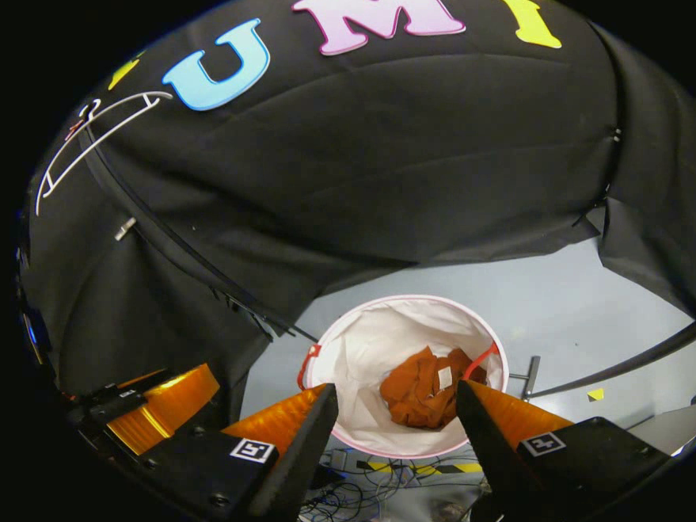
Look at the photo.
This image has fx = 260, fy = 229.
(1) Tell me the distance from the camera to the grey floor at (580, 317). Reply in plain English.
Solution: The distance from the camera to the grey floor at (580, 317) is 620 mm.
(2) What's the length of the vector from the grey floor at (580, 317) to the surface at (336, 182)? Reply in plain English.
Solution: A straight line from the grey floor at (580, 317) to the surface at (336, 182) would be 1009 mm long.
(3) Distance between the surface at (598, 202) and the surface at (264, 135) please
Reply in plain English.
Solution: The segment joining the surface at (598, 202) and the surface at (264, 135) has a length of 1275 mm.
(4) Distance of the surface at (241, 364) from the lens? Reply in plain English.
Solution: The range from the camera to the surface at (241, 364) is 1237 mm.
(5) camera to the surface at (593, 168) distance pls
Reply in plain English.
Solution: The surface at (593, 168) is at a depth of 538 mm.
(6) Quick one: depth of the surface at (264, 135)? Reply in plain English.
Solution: Looking through the camera, the surface at (264, 135) is about 580 mm away.
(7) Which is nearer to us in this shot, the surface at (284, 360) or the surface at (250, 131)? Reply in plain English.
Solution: Weighing the surface at (284, 360) against the surface at (250, 131) for camera distance, the nearer is the surface at (250, 131).
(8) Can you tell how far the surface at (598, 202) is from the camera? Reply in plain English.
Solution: The camera depth at the surface at (598, 202) is 649 mm.
